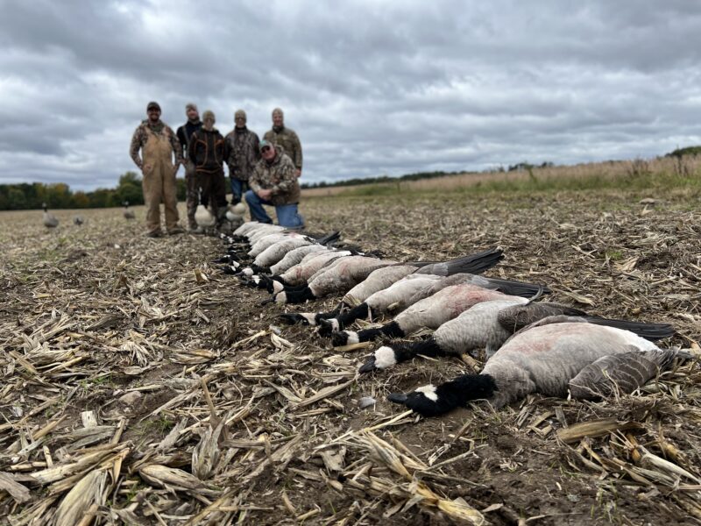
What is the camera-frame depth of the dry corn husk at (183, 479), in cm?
230.1
